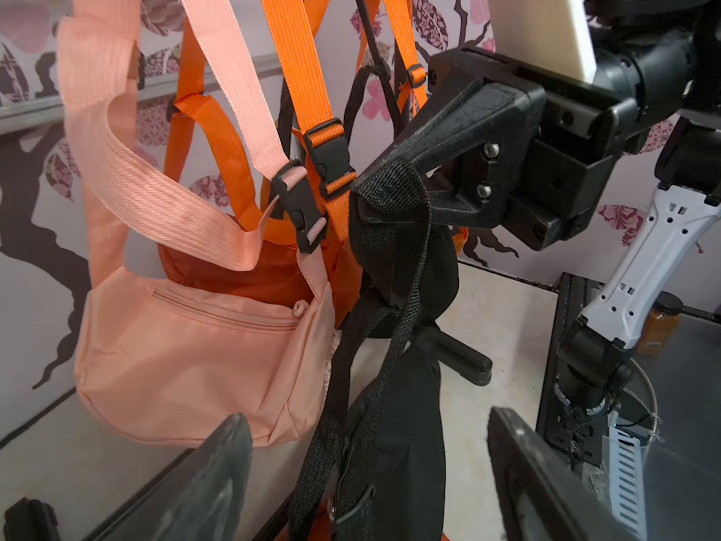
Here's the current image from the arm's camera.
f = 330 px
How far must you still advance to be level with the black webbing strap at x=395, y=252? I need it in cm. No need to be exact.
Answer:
8 cm
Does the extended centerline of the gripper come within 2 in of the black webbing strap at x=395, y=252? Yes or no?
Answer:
Yes
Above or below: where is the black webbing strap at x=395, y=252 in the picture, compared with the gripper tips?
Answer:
Above
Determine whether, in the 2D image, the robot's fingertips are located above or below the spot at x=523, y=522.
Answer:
Above
